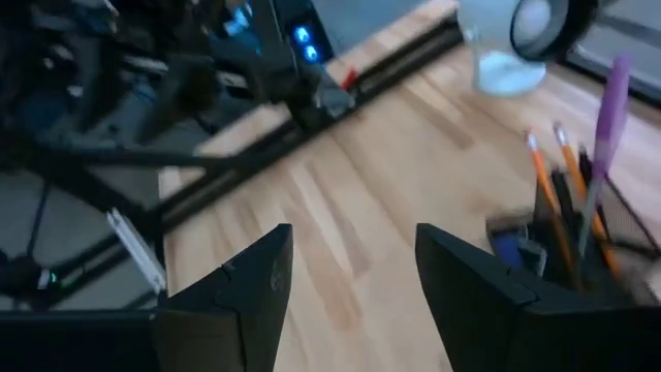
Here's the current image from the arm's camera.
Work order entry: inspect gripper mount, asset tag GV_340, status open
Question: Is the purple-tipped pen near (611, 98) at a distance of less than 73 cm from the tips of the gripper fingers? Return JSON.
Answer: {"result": true}

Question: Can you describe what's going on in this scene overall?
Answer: Two dark gripper fingers point toward a light wooden work surface, seen at a tilt and a little blurry. On the right, a dark holder contains pencils and a purple-topped tool, with a white object near the top. The left side is dim, with dark equipment and glowing blue lights.

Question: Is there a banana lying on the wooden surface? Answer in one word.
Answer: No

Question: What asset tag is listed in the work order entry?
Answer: The asset tag listed is GV_340.

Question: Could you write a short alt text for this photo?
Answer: A gripper's two dark fingers reach over a wooden tabletop beside a dark holder of pencils and other writing tools.

